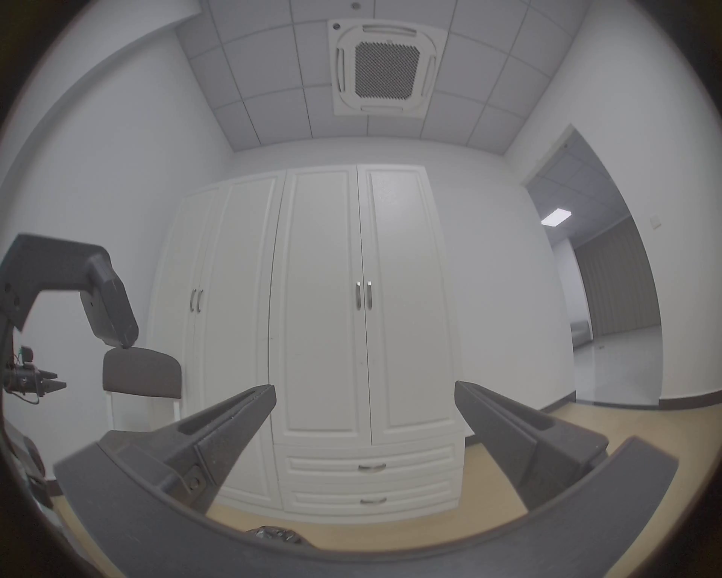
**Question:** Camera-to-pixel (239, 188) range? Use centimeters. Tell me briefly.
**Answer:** The estimated depth of pixel (239, 188) from the camera is 93 cm.

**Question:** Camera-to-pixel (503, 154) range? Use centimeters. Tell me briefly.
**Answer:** The estimated depth of pixel (503, 154) from the camera is 187 cm.

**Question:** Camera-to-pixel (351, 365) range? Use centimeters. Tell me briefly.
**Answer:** The estimated depth of pixel (351, 365) from the camera is 72 cm.

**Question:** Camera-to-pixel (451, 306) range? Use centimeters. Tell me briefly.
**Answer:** The estimated depth of pixel (451, 306) from the camera is 79 cm.

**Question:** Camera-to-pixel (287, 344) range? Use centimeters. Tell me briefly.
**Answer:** The estimated depth of pixel (287, 344) from the camera is 73 cm.

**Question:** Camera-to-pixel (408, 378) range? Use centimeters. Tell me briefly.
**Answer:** The estimated depth of pixel (408, 378) from the camera is 71 cm.

